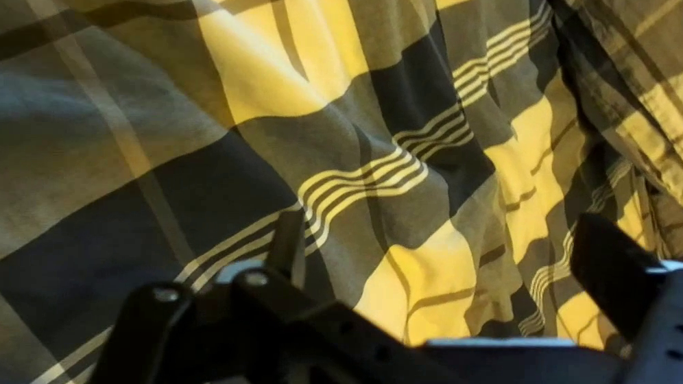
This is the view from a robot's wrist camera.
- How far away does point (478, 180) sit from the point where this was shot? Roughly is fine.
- Maybe 47 cm.
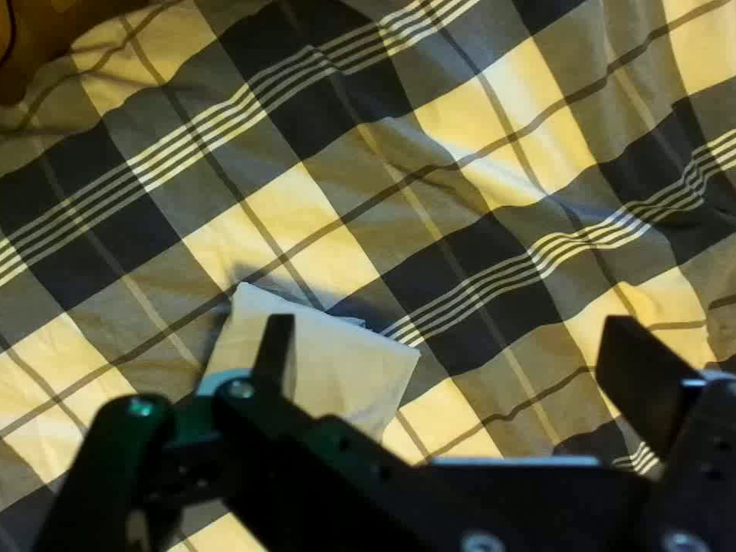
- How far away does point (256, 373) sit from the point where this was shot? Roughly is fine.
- Maybe 13 cm.
